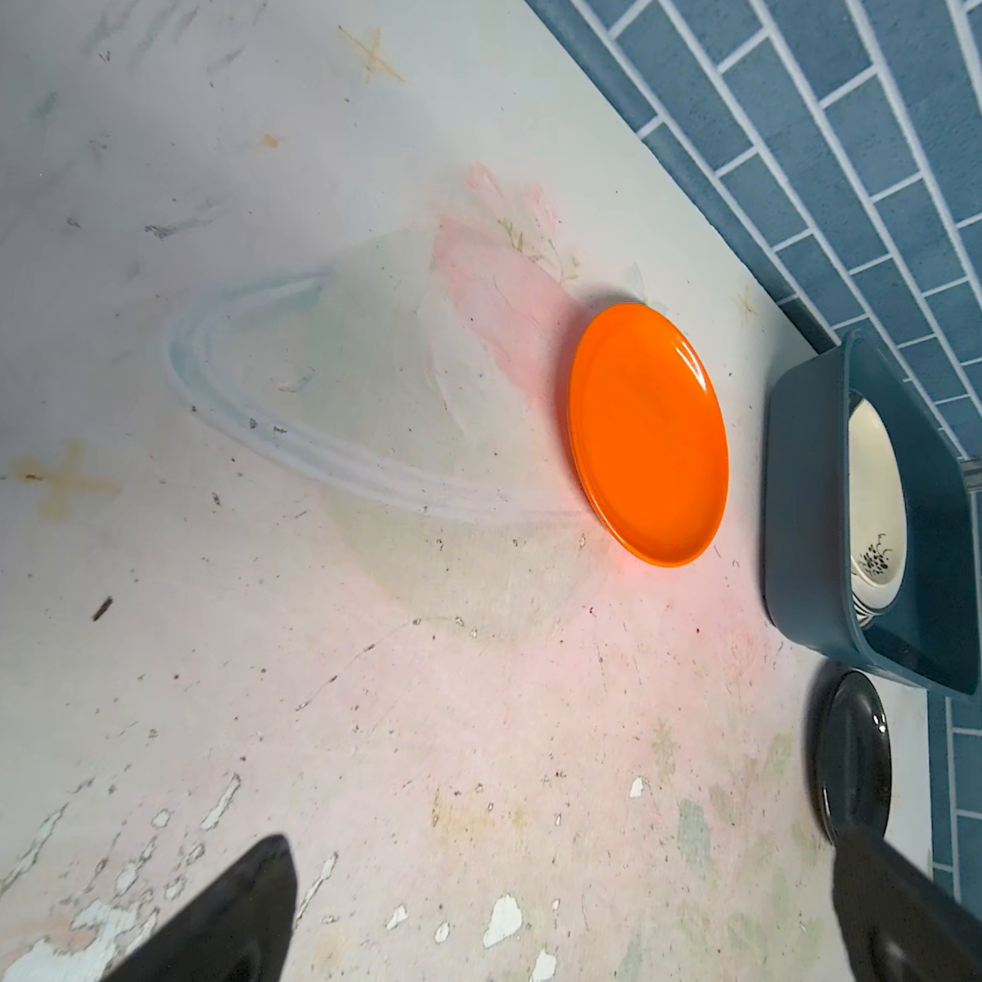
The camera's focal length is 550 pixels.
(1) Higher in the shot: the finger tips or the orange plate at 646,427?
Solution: The orange plate at 646,427.
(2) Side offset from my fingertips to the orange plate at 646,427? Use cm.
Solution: 5.7 cm to the right.
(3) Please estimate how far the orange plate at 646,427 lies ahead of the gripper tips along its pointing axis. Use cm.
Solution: 28.1 cm.
